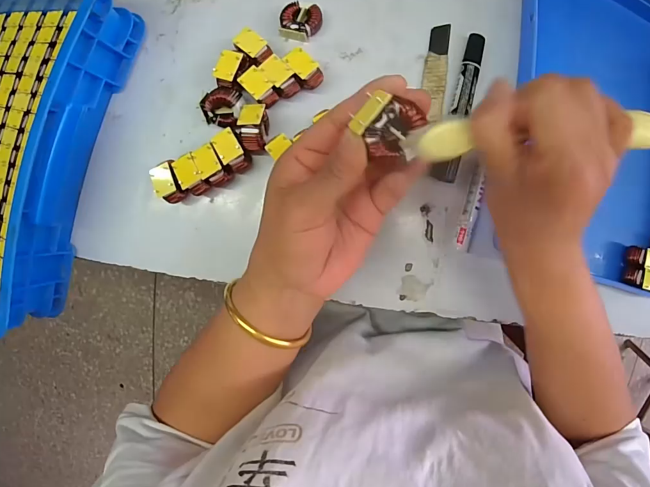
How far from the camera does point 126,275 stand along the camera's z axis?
42.97 inches

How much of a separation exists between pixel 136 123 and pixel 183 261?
0.461 ft

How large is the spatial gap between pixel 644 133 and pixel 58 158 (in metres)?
0.410

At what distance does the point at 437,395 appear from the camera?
0.253 meters

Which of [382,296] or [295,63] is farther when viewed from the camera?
[382,296]

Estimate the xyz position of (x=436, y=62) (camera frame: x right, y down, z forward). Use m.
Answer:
(0.097, -0.157, 0.305)

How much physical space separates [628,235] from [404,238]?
0.234m

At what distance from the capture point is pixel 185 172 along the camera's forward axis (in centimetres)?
29.2

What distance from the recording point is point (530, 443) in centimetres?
19.0

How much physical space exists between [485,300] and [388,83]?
0.212m

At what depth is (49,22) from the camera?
0.281 metres

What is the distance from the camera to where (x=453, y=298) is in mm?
320

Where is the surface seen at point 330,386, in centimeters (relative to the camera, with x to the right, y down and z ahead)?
(0.4, 9.4, 24.6)

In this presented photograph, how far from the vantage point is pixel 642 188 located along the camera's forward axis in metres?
0.295

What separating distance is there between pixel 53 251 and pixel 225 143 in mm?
196

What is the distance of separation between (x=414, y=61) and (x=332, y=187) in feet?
0.604

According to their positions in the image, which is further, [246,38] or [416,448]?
[246,38]

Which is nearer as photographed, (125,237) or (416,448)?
(416,448)

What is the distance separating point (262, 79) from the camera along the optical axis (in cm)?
28.5

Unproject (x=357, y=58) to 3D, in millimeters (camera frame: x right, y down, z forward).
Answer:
(28, -160, 314)

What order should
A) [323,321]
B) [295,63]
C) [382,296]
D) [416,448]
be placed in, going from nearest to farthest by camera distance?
[416,448]
[295,63]
[382,296]
[323,321]

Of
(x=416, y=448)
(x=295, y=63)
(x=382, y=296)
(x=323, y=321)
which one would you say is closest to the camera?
(x=416, y=448)

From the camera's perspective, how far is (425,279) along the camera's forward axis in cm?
32.0
